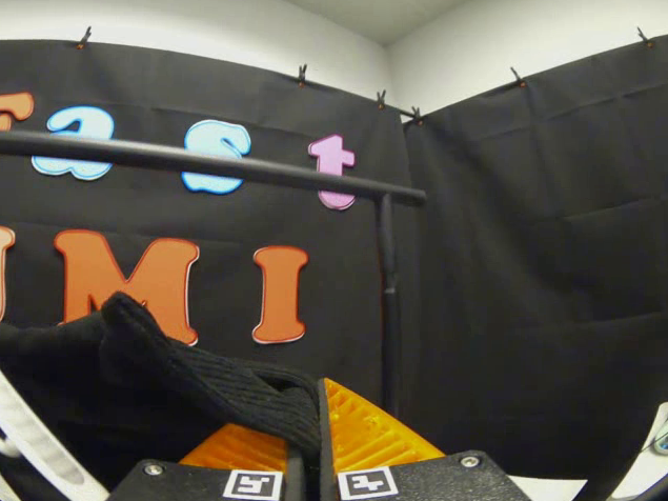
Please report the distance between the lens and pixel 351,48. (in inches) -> The depth is 90.4 inches.
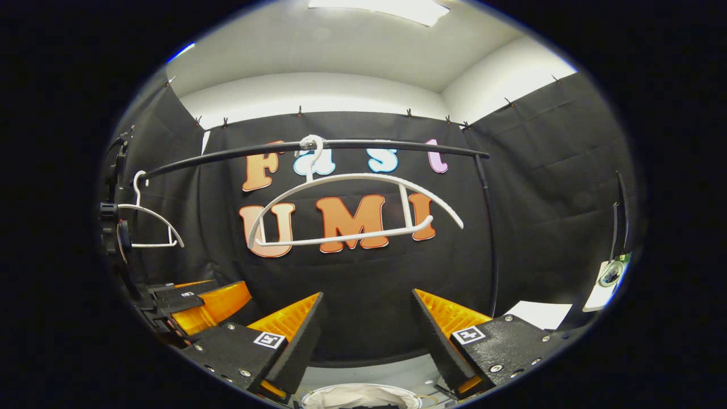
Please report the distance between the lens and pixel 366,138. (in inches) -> The depth is 43.0 inches.
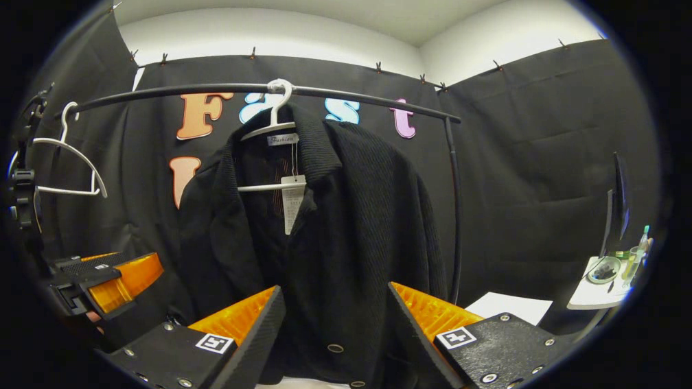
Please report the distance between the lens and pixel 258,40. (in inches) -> The depth is 57.3 inches.
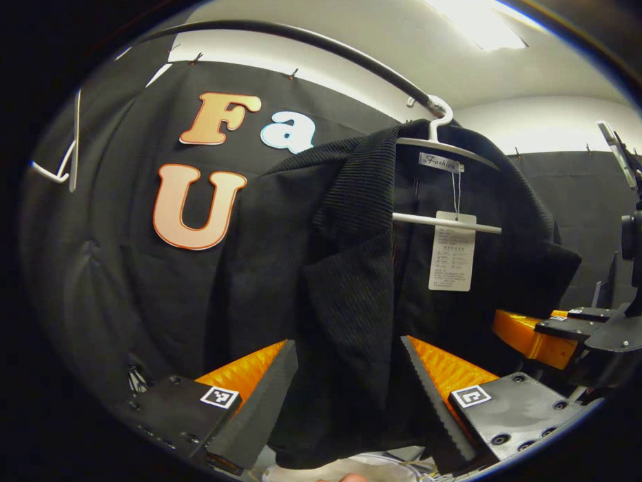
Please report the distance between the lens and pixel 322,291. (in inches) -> The depth is 7.1 inches.
